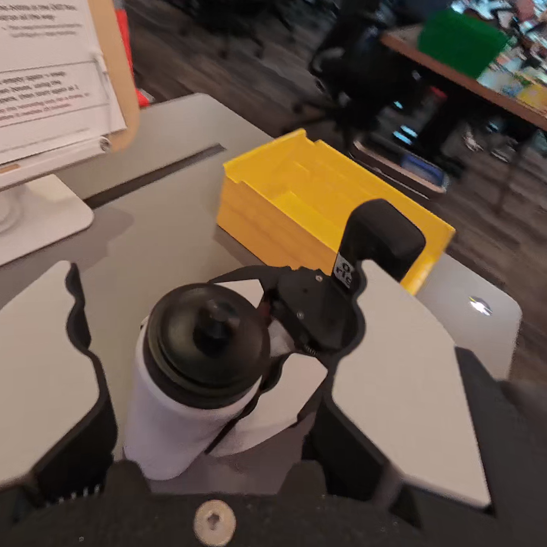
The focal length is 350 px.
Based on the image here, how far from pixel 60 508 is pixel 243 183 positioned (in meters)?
0.428

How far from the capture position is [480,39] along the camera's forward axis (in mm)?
1410

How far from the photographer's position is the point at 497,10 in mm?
2026

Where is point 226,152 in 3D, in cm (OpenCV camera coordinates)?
(-9.7, -23.2, 66.5)

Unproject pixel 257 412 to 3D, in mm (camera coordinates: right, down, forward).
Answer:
(-12, 80, 199)

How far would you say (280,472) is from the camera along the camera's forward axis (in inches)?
13.34

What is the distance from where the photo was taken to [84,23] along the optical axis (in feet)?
1.060

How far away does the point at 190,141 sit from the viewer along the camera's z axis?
0.646 m

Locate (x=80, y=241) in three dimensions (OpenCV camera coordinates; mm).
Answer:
(-253, -43, 417)

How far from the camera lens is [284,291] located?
261 mm

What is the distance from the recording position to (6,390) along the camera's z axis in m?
0.064

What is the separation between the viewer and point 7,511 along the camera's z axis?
0.154 feet

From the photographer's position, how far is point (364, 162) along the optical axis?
5.302 ft

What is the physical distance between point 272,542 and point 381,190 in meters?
0.576

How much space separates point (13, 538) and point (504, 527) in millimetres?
71
